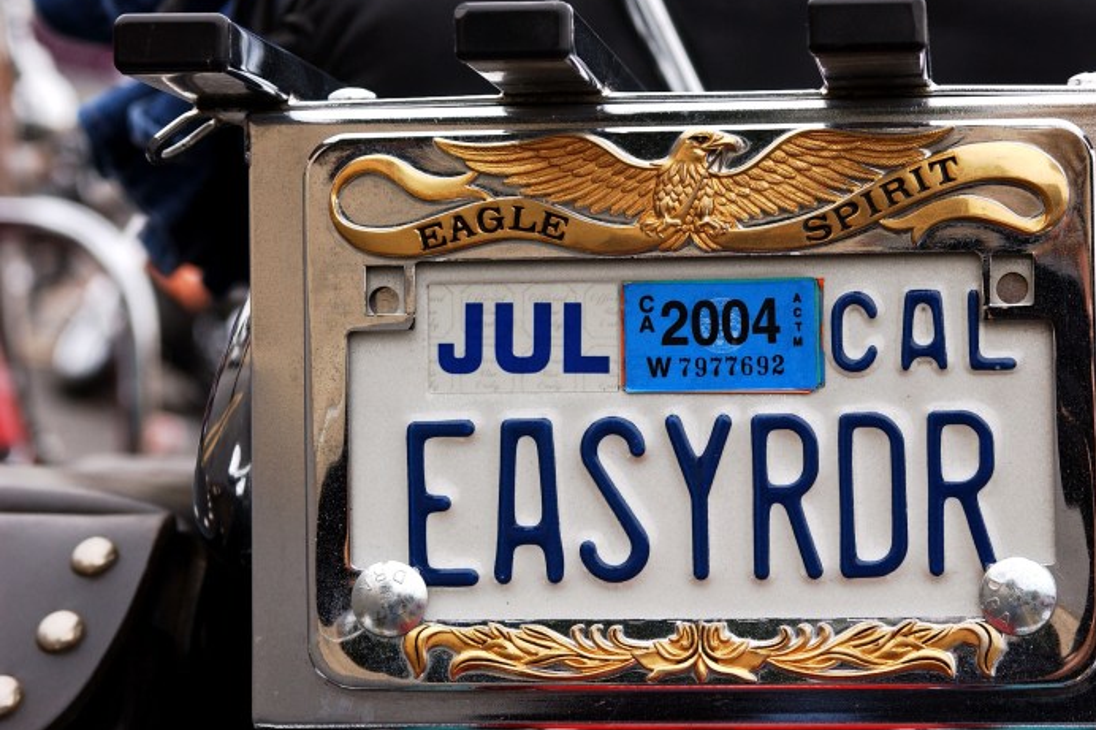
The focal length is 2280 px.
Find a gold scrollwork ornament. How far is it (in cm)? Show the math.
Location: (704, 192)
Edge pixels: (330, 205), (1065, 179)
Apparent size = sqrt((1065 - 330)^2 + (205 - 179)^2) = 735 px
True size: about 17.4 cm
Depth = focal length * true size / apparent size = 2280 * 17.4 / 735 = 54.0 cm
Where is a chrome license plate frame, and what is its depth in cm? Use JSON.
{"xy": [829, 228], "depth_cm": 53.7}
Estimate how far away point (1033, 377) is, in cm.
53.9
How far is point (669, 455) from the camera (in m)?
0.55
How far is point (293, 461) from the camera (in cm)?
55.6
